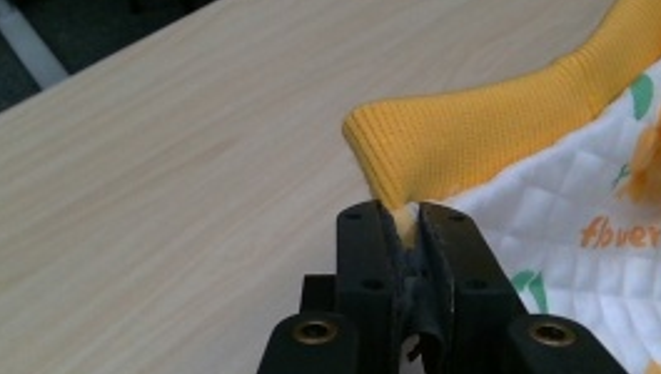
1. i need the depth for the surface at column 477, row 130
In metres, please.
It's about 0.110 m away.
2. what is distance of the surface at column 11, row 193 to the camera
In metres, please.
About 0.291 m.
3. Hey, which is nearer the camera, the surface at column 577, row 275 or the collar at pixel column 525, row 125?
Should be the collar at pixel column 525, row 125.
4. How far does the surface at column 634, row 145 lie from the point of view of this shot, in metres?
Maybe 0.125 m.
